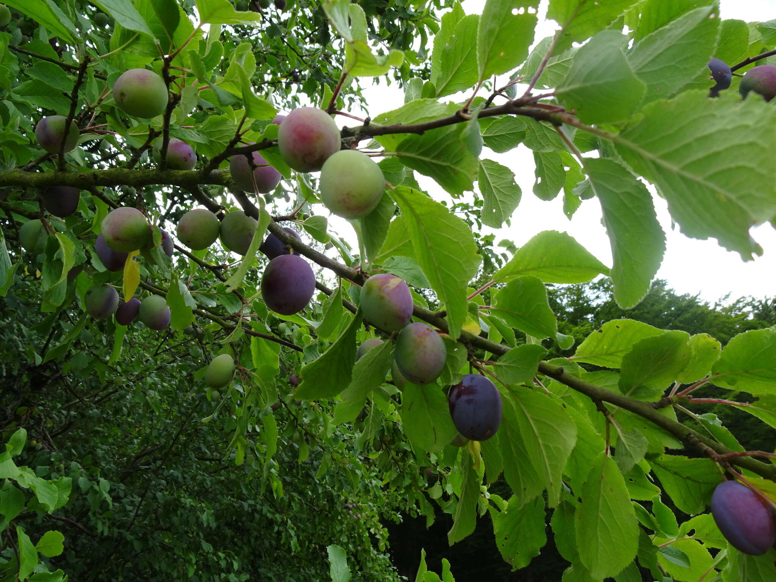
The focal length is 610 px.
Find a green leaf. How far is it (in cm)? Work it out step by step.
Pixel: (627, 230)
Edges: (611, 160), (642, 298)
Size in the image = sqrt((642 - 611)^2 + (298 - 160)^2) = 141 px
Real size: about 6.7 cm
Depth = focal length * real size / size in the image = 610 * 6.7 / 141 = 29.0 cm
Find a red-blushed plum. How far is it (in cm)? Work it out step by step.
Pixel: (351, 184)
Edges: (344, 150), (359, 217)
Size in the image = sqrt((359 - 344)^2 + (217 - 150)^2) = 69 px
Real size: about 3.3 cm
Depth = focal length * real size / size in the image = 610 * 3.3 / 69 = 29.2 cm
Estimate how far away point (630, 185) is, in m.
0.281
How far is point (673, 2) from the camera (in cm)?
33.5
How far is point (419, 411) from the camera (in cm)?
40.6
